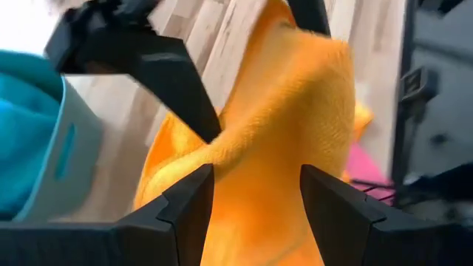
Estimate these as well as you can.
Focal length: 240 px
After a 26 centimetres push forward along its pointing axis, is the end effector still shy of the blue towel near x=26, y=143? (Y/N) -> N
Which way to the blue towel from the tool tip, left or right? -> left
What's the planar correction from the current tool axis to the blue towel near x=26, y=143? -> 22.3 centimetres left; 3.4 centimetres down
